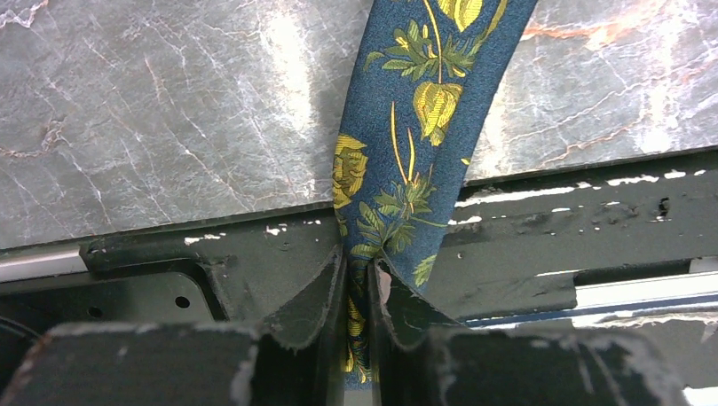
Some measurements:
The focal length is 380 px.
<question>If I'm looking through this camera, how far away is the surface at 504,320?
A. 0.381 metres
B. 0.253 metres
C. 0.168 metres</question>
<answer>C. 0.168 metres</answer>
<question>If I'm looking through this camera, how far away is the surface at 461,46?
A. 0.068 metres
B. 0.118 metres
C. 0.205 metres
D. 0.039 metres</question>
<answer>B. 0.118 metres</answer>
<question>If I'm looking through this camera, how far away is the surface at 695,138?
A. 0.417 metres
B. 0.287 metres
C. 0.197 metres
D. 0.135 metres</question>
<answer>D. 0.135 metres</answer>
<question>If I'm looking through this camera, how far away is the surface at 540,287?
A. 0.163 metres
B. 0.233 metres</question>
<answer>A. 0.163 metres</answer>
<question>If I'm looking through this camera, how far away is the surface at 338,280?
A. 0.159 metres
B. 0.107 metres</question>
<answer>B. 0.107 metres</answer>
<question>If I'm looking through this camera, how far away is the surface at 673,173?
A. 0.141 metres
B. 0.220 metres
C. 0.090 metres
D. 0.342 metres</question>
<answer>A. 0.141 metres</answer>
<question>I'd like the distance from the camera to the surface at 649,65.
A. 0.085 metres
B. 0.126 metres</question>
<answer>B. 0.126 metres</answer>
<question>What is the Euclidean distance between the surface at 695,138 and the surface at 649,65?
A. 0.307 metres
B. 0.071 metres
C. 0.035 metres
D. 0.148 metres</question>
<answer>C. 0.035 metres</answer>
